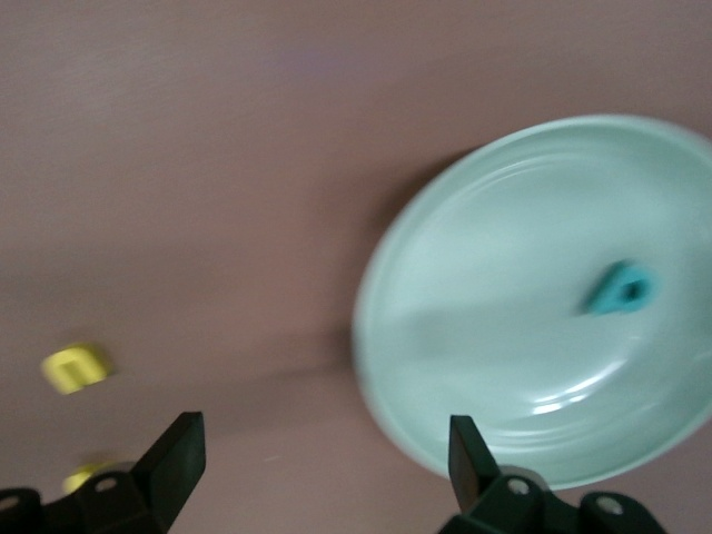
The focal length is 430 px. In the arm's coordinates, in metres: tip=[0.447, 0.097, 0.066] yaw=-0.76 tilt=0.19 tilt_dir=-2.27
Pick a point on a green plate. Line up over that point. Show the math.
Green plate: pixel (501, 368)
Spot straight below the gripper: (335, 338)
Error right in the image ≈ 0.091 m
Error up in the image ≈ -0.019 m
Image right, in the arm's axes = (cos(yaw), sin(yaw)) = (cos(-0.76), sin(-0.76)) = (0.725, -0.689)
Image up, in the arm's axes = (-sin(yaw), cos(yaw)) = (0.689, 0.725)
Move = error right × image right + error up × image up = 0.091 × (0.725, -0.689) + (-0.019) × (0.689, 0.725) = (0.053, -0.076) m
New position = tip + move = (0.447, 0.097) + (0.053, -0.076) = (0.500, 0.021) m
Length of the move = √(0.053² + (-0.076)²) = 0.093 m
Lined up before moving (within 0.02 m)? 0.093 ≥ 0.02, so no
